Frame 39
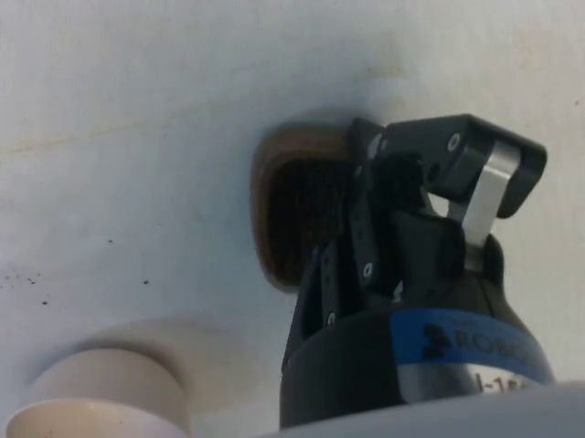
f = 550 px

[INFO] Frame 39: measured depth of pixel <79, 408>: 40.8 cm
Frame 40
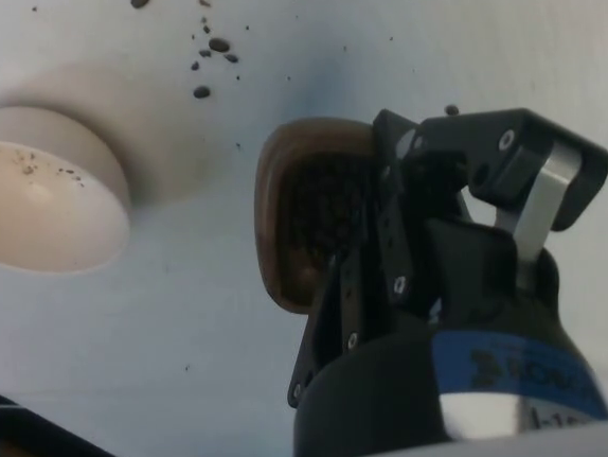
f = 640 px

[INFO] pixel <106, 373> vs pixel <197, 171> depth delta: 23.9 cm
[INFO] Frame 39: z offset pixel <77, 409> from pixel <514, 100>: 15.1 cm
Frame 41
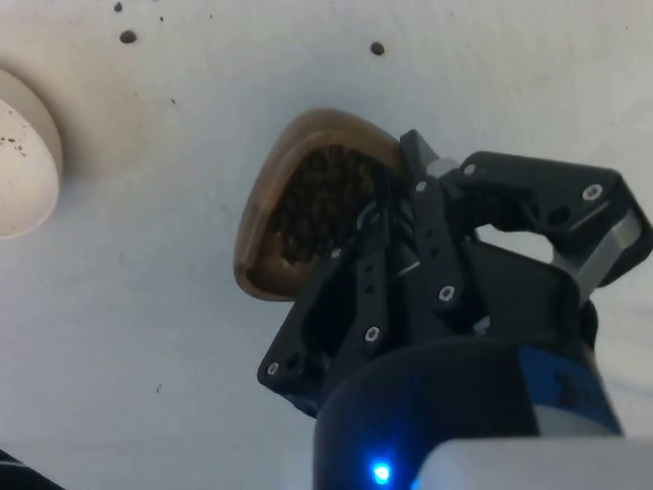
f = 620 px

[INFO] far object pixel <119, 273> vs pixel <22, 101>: pixel <119, 273>
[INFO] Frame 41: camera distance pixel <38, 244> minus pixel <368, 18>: 12.3 cm
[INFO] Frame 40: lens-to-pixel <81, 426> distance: 77.6 cm
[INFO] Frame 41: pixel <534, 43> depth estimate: 36.4 cm
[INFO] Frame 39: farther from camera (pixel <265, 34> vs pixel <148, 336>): pixel <148, 336>
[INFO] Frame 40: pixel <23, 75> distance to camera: 36.6 cm
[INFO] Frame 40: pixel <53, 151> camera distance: 33.5 cm
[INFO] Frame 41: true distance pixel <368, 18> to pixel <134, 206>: 21.4 cm
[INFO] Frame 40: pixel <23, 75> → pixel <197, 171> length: 11.4 cm
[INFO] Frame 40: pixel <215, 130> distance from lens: 39.3 cm
